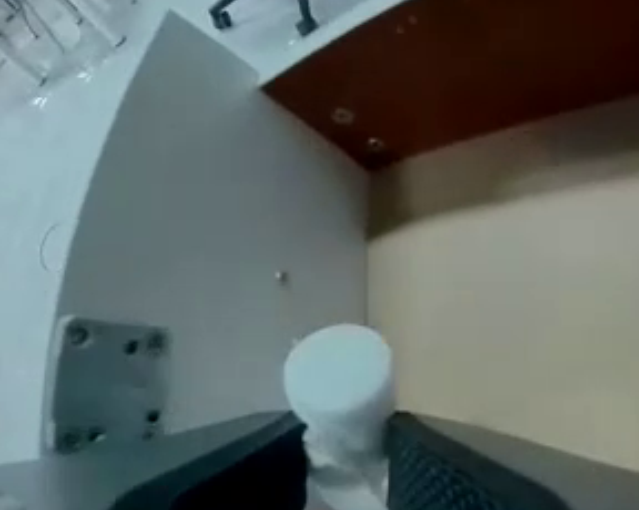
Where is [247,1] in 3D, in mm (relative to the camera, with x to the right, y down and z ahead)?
(-282, -938, 1055)

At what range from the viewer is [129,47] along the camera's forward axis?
1271 millimetres

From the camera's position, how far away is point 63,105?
4.387 ft

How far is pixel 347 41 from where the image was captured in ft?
0.439

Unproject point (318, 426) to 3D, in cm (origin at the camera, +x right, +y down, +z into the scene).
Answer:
(-0.1, 5.2, 9.4)

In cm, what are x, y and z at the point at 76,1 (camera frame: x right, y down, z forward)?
(-107.8, -108.8, 107.3)

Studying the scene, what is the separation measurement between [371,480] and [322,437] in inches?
0.97

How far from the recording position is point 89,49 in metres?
1.453

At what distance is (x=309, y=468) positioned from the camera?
0.098 m

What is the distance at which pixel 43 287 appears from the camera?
98.3cm

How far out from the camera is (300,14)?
933 millimetres

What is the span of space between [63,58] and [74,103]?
0.674 meters

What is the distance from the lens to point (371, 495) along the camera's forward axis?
0.323 ft

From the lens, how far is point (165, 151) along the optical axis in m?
0.130
